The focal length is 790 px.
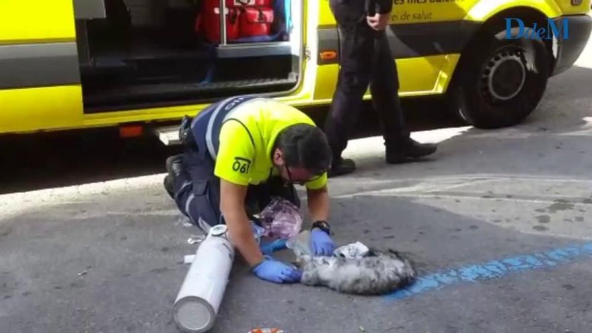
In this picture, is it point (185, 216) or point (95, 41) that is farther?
point (95, 41)

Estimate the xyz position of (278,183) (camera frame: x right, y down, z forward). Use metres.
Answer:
(-0.09, 0.09, 4.01)

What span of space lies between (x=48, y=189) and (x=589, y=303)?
10.3 feet

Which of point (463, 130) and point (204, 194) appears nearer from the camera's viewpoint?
point (204, 194)

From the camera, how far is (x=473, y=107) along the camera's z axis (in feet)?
19.3

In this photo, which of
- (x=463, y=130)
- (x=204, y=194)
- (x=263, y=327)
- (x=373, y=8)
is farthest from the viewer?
(x=463, y=130)

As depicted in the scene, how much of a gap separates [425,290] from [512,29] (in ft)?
9.88

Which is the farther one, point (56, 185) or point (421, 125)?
point (421, 125)

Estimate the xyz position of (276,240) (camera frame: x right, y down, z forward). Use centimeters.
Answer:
(-9, 36, 388)

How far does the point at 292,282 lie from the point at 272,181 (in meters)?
0.69

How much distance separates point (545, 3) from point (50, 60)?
3592 mm

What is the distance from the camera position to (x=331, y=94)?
5223 mm

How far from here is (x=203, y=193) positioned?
3.92 metres

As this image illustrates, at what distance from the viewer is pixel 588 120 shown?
6.45m

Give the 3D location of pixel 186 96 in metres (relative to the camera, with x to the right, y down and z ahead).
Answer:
(-0.71, -0.45, 5.07)

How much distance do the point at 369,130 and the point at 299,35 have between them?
1.34m

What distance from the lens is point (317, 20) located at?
16.6 ft

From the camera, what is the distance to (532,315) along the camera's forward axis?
3.22 meters

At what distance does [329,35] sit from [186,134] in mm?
1462

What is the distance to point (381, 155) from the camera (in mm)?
5516

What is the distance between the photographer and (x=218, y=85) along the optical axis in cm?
534

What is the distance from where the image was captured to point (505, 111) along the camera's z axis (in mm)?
6004

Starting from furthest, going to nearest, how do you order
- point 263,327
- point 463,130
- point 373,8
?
point 463,130 > point 373,8 > point 263,327
